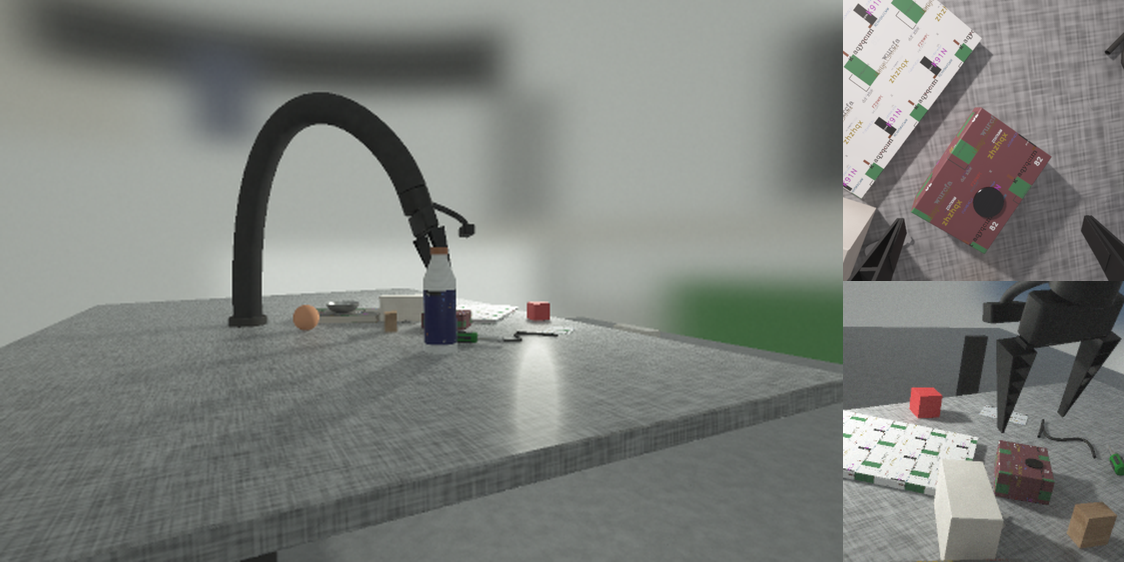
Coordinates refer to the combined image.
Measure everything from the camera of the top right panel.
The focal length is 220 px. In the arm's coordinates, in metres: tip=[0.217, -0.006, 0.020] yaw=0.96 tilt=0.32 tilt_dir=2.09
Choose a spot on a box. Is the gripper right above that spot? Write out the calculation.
Box: at (976, 170)
Spot straight below the gripper: (976, 187)
Error right in the image ≈ 0.000 m
Error up in the image ≈ 0.014 m
Image right, in the arm's axes = (cos(yaw), sin(yaw)) = (cos(0.96), sin(0.96)) = (0.574, 0.819)
Image up, in the arm's axes = (-sin(yaw), cos(yaw)) = (-0.819, 0.574)
Move = error right · image right + error up · image up = 0.000 · (0.574, 0.819) + 0.014 · (-0.819, 0.574) = (-0.011, 0.008) m
Target = tip + move = (0.217, -0.006) + (-0.011, 0.008) = (0.206, 0.002) m
Length of the move = √((-0.011)² + 0.008²) = 0.014 m
Lined up (within 0.02 m)? 0.014 < 0.02, so yes
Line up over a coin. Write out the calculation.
Coin: at (988, 201)
Spot straight below the gripper: (976, 187)
Error right in the image ≈ 0.009 m
Error up in the image ≈ -0.012 m
Image right, in the arm's axes = (cos(yaw), sin(yaw)) = (cos(0.96), sin(0.96)) = (0.574, 0.819)
Image up, in the arm's axes = (-sin(yaw), cos(yaw)) = (-0.819, 0.574)
Move = error right · image right + error up · image up = 0.009 · (0.574, 0.819) + (-0.012) · (-0.819, 0.574) = (0.015, 0.000) m
Target = tip + move = (0.217, -0.006) + (0.015, 0.000) = (0.232, -0.006) m
Length of the move = √(0.015² + 0.000²) = 0.015 m
Lined up before the move (within 0.02 m)? 0.015 < 0.02, so yes
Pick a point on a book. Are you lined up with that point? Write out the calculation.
Book: at (858, 73)
Spot straight below the gripper: (976, 187)
Error right in the image ≈ -0.089 m
Error up in the image ≈ 0.091 m
Image right, in the arm's axes = (cos(yaw), sin(yaw)) = (cos(0.96), sin(0.96)) = (0.574, 0.819)
Image up, in the arm's axes = (-sin(yaw), cos(yaw)) = (-0.819, 0.574)
Move = error right · image right + error up · image up = -0.089 · (0.574, 0.819) + 0.091 · (-0.819, 0.574) = (-0.126, -0.021) m
Target = tip + move = (0.217, -0.006) + (-0.126, -0.021) = (0.091, -0.027) m
Length of the move = √((-0.126)² + (-0.021)²) = 0.128 m
Lined up (within 0.02 m)? 0.128 ≥ 0.02, so no
